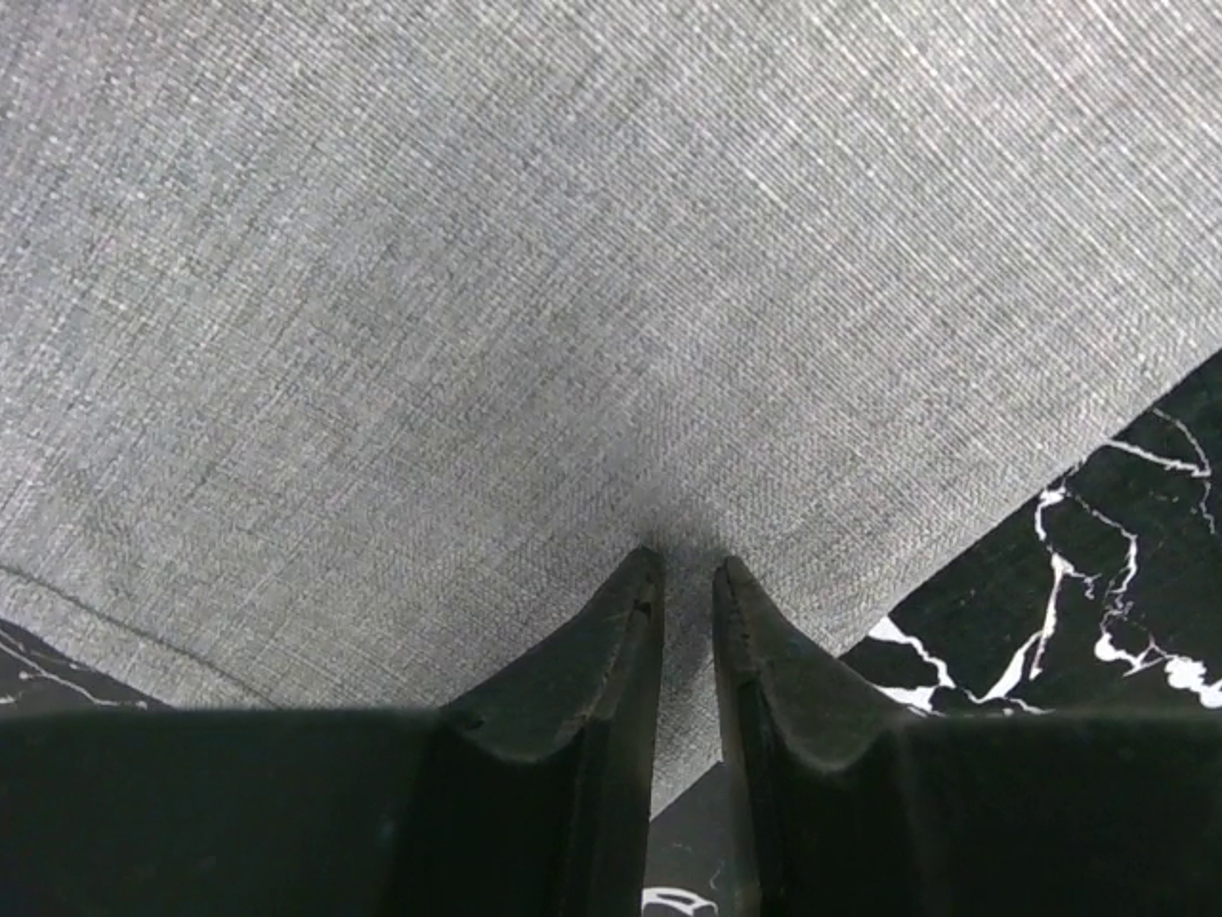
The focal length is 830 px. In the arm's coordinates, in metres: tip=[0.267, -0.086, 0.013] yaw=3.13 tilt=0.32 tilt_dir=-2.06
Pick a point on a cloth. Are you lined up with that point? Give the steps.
Cloth: pixel (428, 297)
Where the gripper would land: (684, 564)
Error right in the image ≈ -0.037 m
Error up in the image ≈ 0.053 m
Image right, in the arm's axes = (cos(yaw), sin(yaw)) = (cos(3.13), sin(3.13)) = (-1.000, 0.012)
Image up, in the arm's axes = (-sin(yaw), cos(yaw)) = (-0.012, -1.000)
Move = error right · image right + error up · image up = -0.037 · (-1.000, 0.012) + 0.053 · (-0.012, -1.000) = (0.036, -0.053) m
Target = tip + move = (0.267, -0.086) + (0.036, -0.053) = (0.303, -0.139) m
Length of the move = √(0.036² + (-0.053)²) = 0.064 m
Lined up (within 0.02 m)? 0.064 ≥ 0.02, so no
